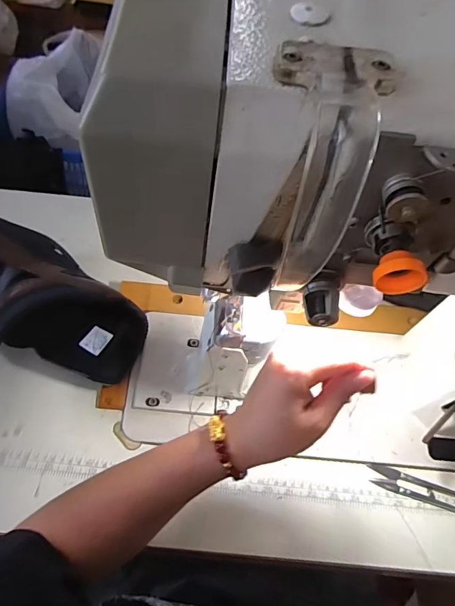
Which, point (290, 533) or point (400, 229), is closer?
point (400, 229)

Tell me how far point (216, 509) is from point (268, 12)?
45.6cm

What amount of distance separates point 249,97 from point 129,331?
409 mm

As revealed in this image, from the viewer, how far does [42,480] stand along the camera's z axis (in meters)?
0.46

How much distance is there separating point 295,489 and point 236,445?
0.20 metres

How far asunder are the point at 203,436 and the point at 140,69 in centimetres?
26.8

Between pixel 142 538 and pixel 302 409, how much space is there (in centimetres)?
18.7

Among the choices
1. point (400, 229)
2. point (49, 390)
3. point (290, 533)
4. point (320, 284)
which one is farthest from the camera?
point (49, 390)

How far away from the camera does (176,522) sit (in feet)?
1.50

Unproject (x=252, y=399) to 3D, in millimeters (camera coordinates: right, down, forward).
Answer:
(19, 78, 339)

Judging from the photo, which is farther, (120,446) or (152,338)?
(152,338)

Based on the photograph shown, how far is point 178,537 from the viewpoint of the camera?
1.487 ft

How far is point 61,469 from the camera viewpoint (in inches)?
18.39

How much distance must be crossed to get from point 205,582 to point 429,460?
317 millimetres

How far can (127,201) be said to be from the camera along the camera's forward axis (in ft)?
0.78

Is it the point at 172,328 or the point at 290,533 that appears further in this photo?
the point at 172,328

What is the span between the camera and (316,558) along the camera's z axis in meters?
0.47

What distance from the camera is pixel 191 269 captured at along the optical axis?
0.27 m

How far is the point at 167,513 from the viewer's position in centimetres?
35.6

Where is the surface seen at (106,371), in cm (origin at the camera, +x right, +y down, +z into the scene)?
(-15.1, 8.6, 51.5)

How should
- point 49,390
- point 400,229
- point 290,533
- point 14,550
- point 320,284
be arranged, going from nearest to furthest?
1. point 400,229
2. point 320,284
3. point 14,550
4. point 290,533
5. point 49,390

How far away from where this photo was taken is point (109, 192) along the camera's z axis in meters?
0.22

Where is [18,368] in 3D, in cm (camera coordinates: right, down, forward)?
(-27.1, 8.5, 52.8)
